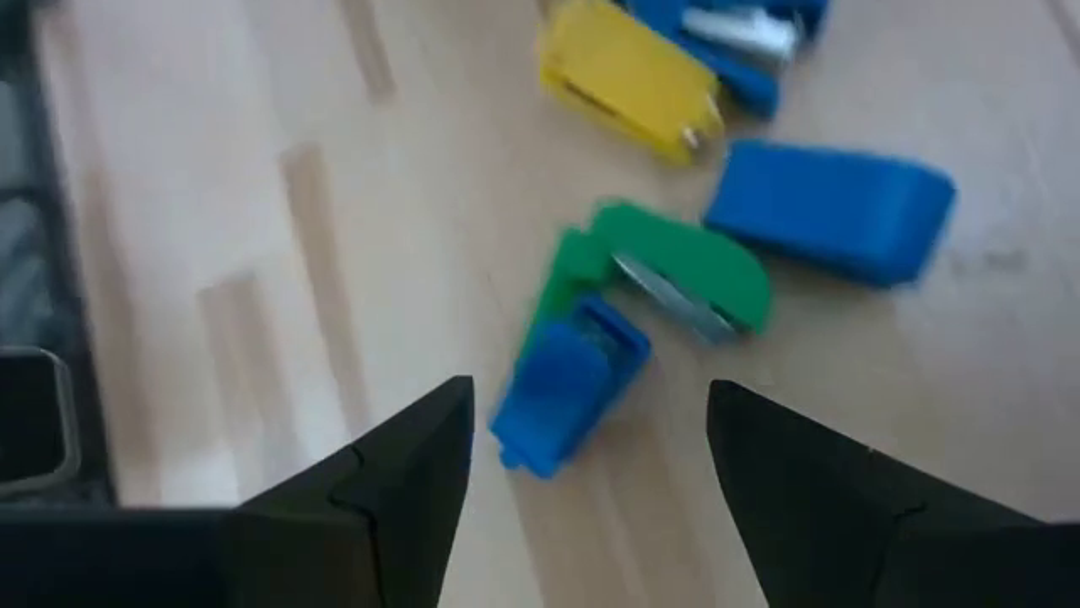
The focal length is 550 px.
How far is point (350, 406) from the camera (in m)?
0.15
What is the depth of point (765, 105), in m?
0.11
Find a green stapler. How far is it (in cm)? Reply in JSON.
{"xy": [677, 277], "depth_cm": 10.4}
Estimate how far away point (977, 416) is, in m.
0.10
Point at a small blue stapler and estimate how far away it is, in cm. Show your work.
Position in the image: (571, 380)
Endpoints: (522, 356), (599, 419)
Size in pixels = sqrt((599 - 522)^2 + (419 - 356)^2) = 99 px
Actual size ≈ 2.0 cm
Distance from the camera = focal length * actual size / size in pixels = 550 * 2.0 / 99 = 11.1 cm
